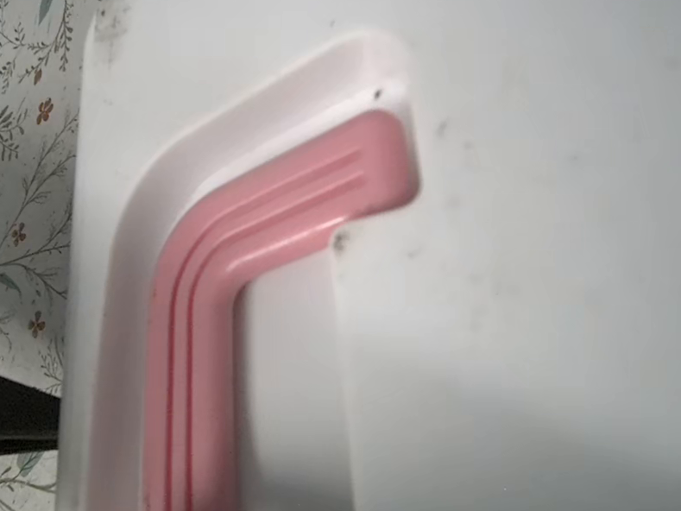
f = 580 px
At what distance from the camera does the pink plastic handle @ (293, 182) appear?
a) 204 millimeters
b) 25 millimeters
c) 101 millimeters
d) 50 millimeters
c)
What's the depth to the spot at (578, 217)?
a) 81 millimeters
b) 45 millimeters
a)
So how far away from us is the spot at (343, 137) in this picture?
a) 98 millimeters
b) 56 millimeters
a)
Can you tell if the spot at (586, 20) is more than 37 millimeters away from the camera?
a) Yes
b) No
a)
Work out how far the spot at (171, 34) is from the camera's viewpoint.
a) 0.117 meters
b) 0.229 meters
a)
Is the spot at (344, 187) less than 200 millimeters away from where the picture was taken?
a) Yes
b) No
a)
